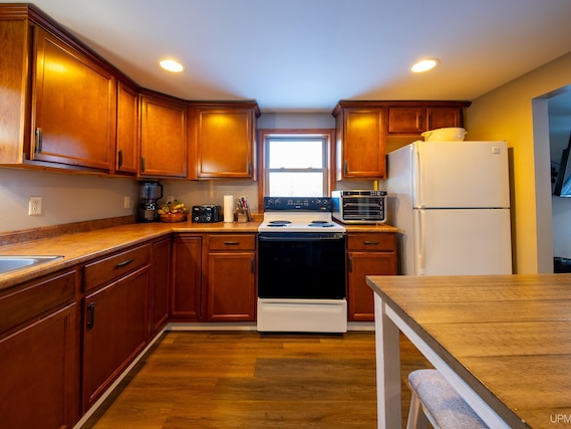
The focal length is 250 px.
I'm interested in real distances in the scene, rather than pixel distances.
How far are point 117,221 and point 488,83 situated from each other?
3491mm

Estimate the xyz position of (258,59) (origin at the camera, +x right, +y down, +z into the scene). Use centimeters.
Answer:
(-19, -111, 177)

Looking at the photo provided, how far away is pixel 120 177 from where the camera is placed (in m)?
2.21

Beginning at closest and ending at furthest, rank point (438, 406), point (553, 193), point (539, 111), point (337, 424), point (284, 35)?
point (438, 406)
point (337, 424)
point (284, 35)
point (539, 111)
point (553, 193)

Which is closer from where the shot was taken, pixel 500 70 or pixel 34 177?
pixel 34 177

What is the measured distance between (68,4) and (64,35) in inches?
10.1

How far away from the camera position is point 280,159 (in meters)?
2.89

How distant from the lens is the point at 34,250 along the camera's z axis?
1.27 metres

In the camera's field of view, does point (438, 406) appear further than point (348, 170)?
No

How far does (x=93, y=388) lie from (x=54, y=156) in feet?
4.17

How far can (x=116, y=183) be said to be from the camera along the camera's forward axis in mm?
2309

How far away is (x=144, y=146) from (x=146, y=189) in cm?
53

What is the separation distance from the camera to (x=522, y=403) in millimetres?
351

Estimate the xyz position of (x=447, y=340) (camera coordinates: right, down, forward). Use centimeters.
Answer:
(34, 26, 52)

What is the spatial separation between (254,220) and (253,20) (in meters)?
1.81

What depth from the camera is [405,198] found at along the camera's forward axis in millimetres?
2134

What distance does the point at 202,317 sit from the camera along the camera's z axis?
213 cm

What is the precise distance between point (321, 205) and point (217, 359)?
164 centimetres

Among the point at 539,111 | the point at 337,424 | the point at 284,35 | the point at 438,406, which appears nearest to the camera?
the point at 438,406

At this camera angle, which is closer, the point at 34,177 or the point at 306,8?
the point at 306,8

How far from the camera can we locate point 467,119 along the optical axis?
2509 mm

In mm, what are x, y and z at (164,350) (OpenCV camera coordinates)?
(-926, 1034, 1897)

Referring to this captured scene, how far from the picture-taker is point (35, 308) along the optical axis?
3.13 feet
